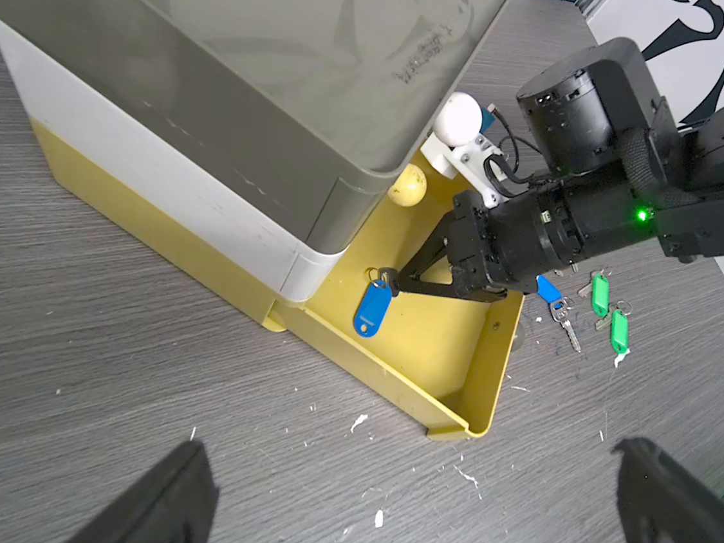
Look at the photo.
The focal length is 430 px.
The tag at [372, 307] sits 271 mm from the gripper's fingertips.
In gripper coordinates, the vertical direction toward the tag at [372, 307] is down.
